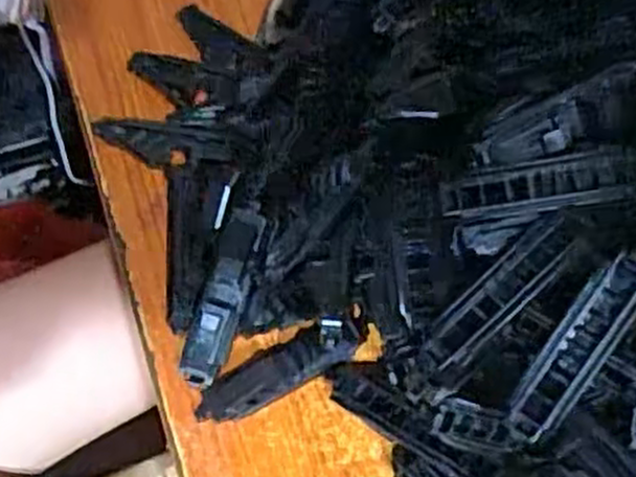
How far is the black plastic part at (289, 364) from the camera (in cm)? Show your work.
Opposite edges: (196, 415), (359, 326)
Physical span ≈ 7.9 cm
Span in the image = √((359 - 196)² + (415 - 326)²) = 186 px
Focal length ≈ 810 px
Depth = focal length × physical span / span in the image = 810 × 7.9 / 186 = 34.4 cm
